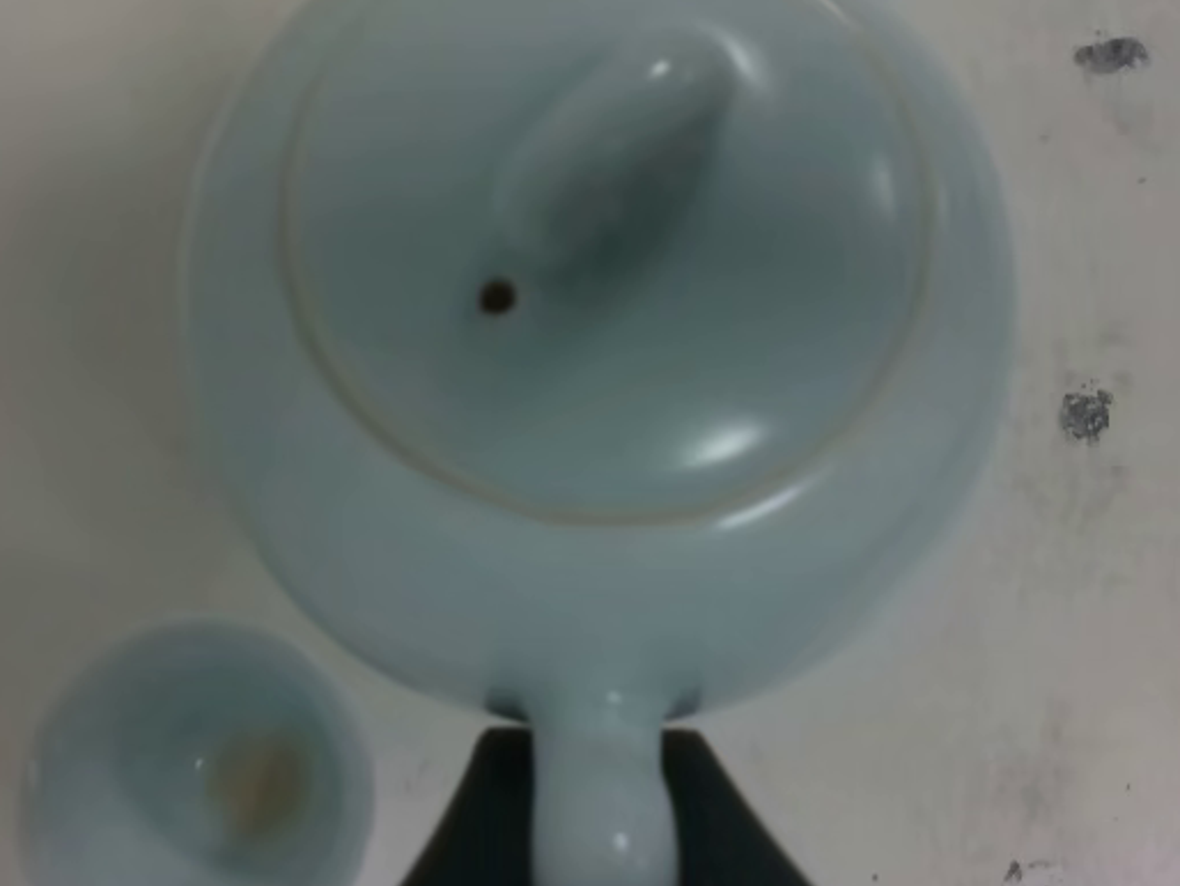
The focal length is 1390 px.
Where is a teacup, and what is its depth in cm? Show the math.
Location: (193, 797)
Opposite edges: (26, 779), (371, 815)
Apparent span = sqrt((371 - 26)^2 + (815 - 779)^2) = 347 px
Physical span ≈ 5.8 cm
Depth = focal length * physical span / apparent span = 1390 * 5.8 / 347 = 23.2 cm
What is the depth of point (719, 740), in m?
0.258
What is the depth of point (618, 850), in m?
0.094
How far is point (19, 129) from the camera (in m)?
0.285
